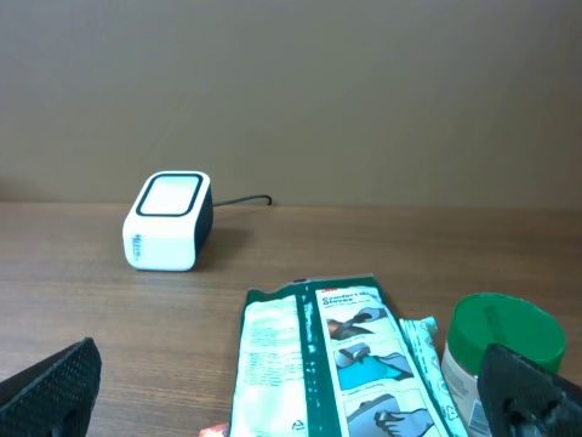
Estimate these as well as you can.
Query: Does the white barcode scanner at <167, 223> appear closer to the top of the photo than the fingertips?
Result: yes
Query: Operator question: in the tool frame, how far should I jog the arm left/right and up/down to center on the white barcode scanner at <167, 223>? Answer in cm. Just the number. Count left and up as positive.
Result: [14.5, -12.6]
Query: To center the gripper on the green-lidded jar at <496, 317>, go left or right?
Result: right
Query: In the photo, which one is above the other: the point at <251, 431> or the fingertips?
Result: the fingertips
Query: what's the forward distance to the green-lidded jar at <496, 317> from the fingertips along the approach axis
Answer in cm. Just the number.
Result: 13.6
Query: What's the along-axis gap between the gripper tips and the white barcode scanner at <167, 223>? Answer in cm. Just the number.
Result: 34.1
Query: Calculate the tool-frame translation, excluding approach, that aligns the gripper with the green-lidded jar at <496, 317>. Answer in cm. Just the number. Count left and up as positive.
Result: [-13.5, -9.6]
